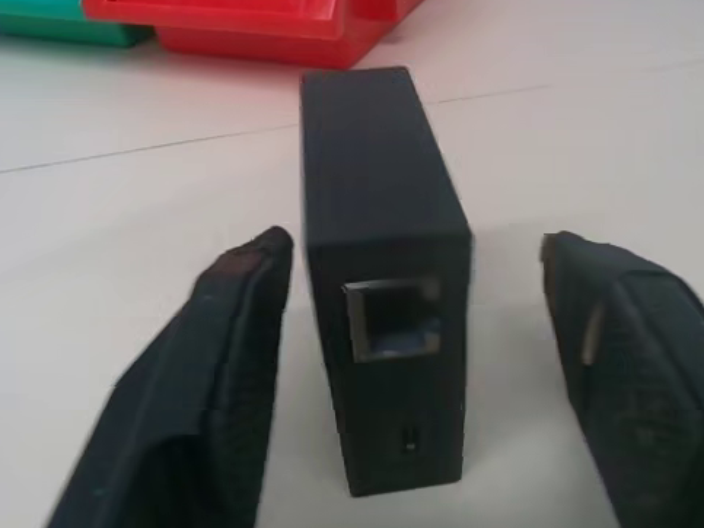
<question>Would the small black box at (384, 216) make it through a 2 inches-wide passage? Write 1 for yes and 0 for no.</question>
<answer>1</answer>
